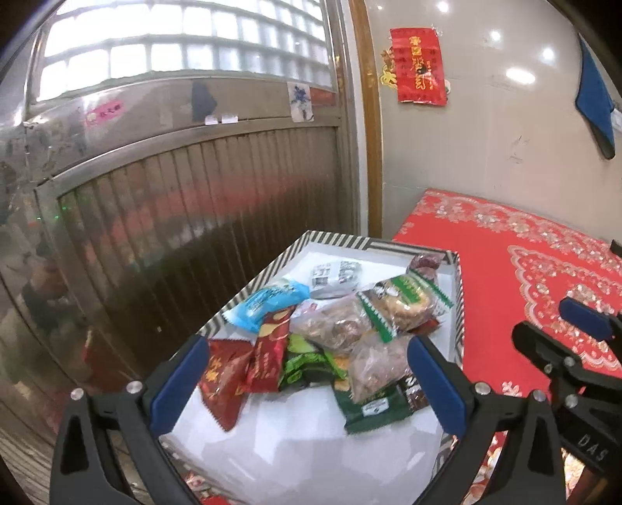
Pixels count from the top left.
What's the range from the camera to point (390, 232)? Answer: 33.2 in
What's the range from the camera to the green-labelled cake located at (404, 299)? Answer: 7.1 in
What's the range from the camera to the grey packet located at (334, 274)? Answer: 11.0 in
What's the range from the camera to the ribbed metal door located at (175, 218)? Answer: 10.3 in
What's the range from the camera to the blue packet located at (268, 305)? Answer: 8.8 in
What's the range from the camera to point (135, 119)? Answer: 6.6 in
